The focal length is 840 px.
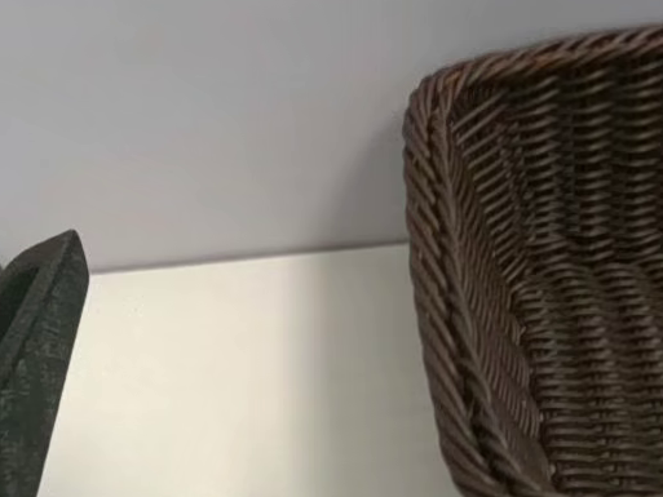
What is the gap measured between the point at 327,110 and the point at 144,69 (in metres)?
0.08

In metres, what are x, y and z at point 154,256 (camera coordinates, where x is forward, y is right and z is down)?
(0.423, -0.090, 0.004)

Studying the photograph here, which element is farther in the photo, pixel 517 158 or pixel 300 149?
pixel 300 149

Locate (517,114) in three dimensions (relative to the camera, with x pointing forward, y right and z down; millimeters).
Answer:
(328, 72, -52)

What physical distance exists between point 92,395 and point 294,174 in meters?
0.14

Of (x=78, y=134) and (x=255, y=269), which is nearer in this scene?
(x=78, y=134)

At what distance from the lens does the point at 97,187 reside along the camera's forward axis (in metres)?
0.39

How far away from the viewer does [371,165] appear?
0.38 meters

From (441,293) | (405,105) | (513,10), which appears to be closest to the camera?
(441,293)

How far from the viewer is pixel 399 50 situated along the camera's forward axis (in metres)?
0.33

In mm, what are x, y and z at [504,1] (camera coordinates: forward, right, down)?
(314, 64, -92)

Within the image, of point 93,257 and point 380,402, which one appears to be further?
point 93,257

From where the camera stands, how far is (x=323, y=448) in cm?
33.9

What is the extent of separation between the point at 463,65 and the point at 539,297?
4.10 inches

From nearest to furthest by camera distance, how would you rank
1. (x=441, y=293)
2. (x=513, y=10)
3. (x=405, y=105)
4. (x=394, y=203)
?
(x=441, y=293) < (x=513, y=10) < (x=405, y=105) < (x=394, y=203)

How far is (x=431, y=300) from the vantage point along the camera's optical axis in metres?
0.25

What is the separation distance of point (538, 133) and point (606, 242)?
0.206ft

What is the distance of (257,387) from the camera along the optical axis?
1.203ft

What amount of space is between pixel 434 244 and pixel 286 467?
125 millimetres

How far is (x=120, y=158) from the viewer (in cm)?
37.4

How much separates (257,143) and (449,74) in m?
0.09

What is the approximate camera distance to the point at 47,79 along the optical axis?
0.34 metres

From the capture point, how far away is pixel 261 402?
0.36 m
